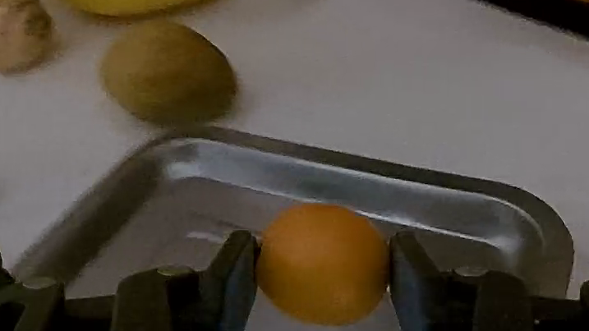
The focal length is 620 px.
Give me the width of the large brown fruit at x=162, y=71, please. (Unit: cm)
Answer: About 7.0 cm
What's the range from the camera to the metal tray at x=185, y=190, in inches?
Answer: About 11.1 in
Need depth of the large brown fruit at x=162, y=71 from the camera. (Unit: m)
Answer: About 0.304 m
